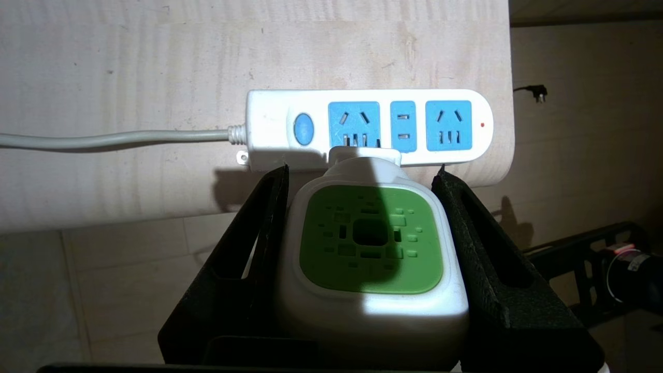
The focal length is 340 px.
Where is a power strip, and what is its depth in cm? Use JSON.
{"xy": [431, 123], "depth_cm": 23.2}
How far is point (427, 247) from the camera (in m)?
0.089
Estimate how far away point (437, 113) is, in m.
0.232
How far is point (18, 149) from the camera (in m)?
0.219
